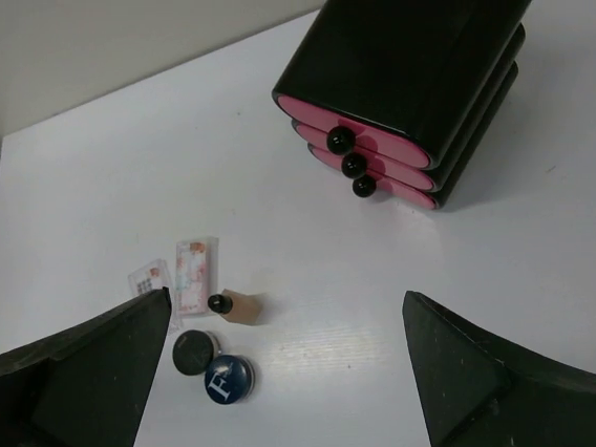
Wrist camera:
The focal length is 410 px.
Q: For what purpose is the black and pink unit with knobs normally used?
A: Storing small items.
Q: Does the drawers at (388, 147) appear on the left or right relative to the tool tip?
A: Right.
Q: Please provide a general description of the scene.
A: A white surface holds a glossy black unit with pink fronts towards the upper right. At the lower left lie two pale flat packets, a small brown object with a dark knob-like end, and two dark round objects, one of which bears a white letter. Two black gripper fingers extend into view at the lower left and lower right.
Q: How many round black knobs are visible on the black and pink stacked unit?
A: There are three round black knobs on the unit.
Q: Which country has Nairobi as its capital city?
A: Nairobi is the capital city of Kenya.
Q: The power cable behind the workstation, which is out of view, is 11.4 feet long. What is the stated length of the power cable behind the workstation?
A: 11.4 feet.
